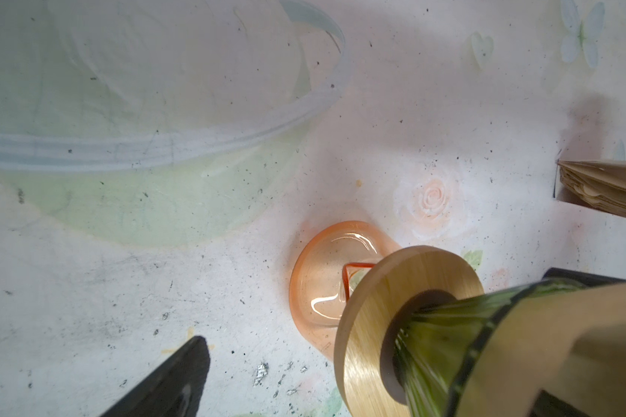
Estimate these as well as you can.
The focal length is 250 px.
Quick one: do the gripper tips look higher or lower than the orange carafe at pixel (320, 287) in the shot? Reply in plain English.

The gripper tips are lower in the shot.

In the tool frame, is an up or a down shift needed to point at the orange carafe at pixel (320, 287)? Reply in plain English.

It's down.

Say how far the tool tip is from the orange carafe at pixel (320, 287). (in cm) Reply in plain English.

approx 12.2cm

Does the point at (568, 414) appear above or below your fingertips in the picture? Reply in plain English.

The point at (568, 414) appears below the fingertips in the picture.

